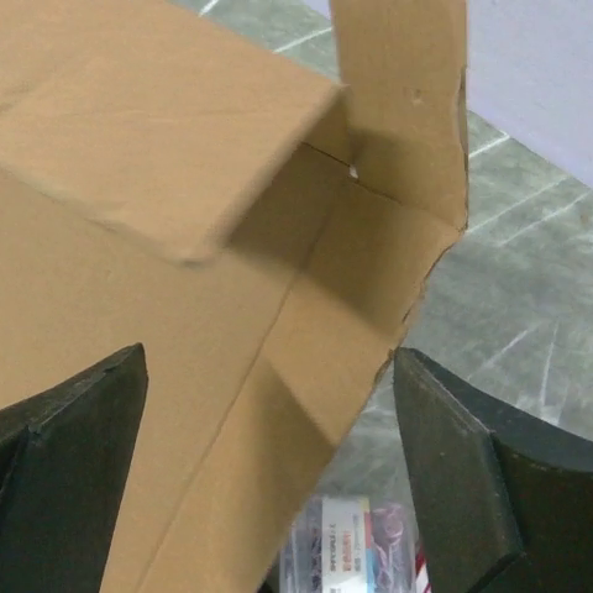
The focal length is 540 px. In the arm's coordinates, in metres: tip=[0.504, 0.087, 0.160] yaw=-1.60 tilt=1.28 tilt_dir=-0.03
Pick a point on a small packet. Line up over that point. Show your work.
Small packet: at (349, 552)
Spot straight below the gripper: (274, 391)
Error right in the picture ≈ 0.030 m
Error up in the picture ≈ -0.052 m
Picture right, in the arm's axes = (cos(yaw), sin(yaw)) = (cos(-1.60), sin(-1.60)) = (-0.029, -1.000)
Picture up, in the arm's axes = (-sin(yaw), cos(yaw)) = (1.000, -0.029)
Move = error right · picture right + error up · picture up = 0.030 · (-0.029, -1.000) + (-0.052) · (1.000, -0.029) = (-0.053, -0.028) m
Goal = tip + move = (0.504, 0.087) + (-0.053, -0.028) = (0.451, 0.059) m
Distance to move = √((-0.053)² + (-0.028)²) = 0.060 m
Lined up already (within 0.02 m)? 0.060 ≥ 0.02, so no
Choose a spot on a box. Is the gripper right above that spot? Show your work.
Box: at (57, 185)
Spot straight below the gripper: (274, 391)
Error right in the picture ≈ -0.043 m
Error up in the picture ≈ 0.021 m
Picture right, in the arm's axes = (cos(yaw), sin(yaw)) = (cos(-1.60), sin(-1.60)) = (-0.029, -1.000)
Picture up, in the arm's axes = (-sin(yaw), cos(yaw)) = (1.000, -0.029)
Move = error right · picture right + error up · picture up = -0.043 · (-0.029, -1.000) + 0.021 · (1.000, -0.029) = (0.022, 0.042) m
Goal = tip + move = (0.504, 0.087) + (0.022, 0.042) = (0.526, 0.129) m
Distance to move = √(0.022² + 0.042²) = 0.047 m
Lined up (within 0.02 m)? 0.047 ≥ 0.02, so no
